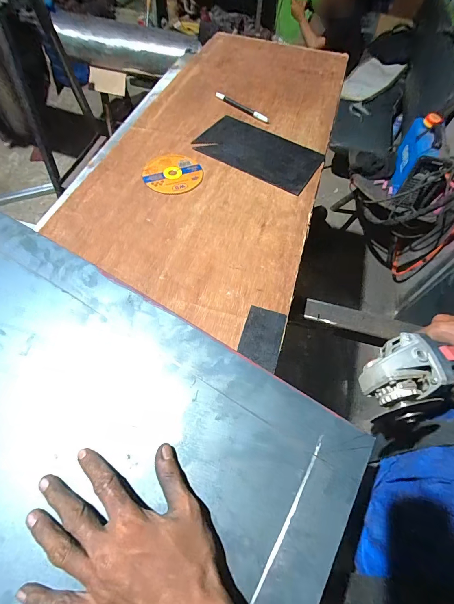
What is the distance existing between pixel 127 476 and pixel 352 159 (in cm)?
223.0

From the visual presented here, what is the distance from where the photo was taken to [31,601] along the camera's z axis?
0.235 metres

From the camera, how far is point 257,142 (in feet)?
1.966

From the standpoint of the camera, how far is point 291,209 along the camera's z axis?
1.662 feet

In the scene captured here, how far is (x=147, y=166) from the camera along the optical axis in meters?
0.535

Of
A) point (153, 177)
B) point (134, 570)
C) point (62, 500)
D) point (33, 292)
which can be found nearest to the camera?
point (134, 570)

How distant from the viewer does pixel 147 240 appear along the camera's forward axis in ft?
1.488

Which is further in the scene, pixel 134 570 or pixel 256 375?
pixel 256 375

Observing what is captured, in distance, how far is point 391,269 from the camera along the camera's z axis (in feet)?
5.707

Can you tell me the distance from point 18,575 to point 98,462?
0.099 meters

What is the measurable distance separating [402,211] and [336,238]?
46.2cm

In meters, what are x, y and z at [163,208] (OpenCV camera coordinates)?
(-0.102, -0.151, 0.490)

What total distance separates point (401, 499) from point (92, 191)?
0.609 m

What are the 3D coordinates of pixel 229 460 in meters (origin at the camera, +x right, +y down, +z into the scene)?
(0.002, 0.159, 0.301)

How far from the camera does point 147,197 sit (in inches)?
19.65

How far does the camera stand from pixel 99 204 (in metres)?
0.489

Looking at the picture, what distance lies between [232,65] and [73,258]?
0.697 m

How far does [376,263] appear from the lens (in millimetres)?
1778

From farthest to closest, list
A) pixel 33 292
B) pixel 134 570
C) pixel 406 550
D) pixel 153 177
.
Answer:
pixel 153 177 → pixel 33 292 → pixel 406 550 → pixel 134 570

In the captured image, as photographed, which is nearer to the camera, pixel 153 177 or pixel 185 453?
pixel 185 453

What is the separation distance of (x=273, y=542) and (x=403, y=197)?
57.30 inches

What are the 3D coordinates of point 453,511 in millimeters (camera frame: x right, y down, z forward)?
(226, 209, 296)

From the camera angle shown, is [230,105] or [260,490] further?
[230,105]
